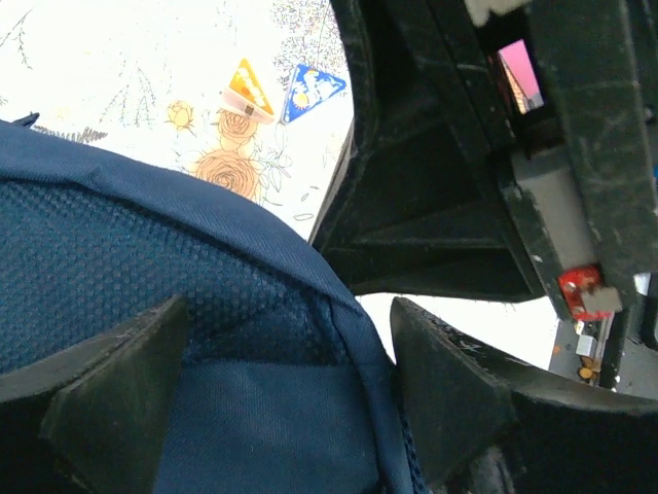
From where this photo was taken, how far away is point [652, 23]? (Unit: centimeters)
about 7.1 centimeters
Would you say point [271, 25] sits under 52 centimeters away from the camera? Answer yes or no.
yes
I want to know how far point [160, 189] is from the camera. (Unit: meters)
about 0.148 meters
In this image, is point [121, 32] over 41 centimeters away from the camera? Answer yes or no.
no
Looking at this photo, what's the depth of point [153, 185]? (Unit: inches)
about 5.8 inches
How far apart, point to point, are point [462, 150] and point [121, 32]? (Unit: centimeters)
about 30.2 centimeters
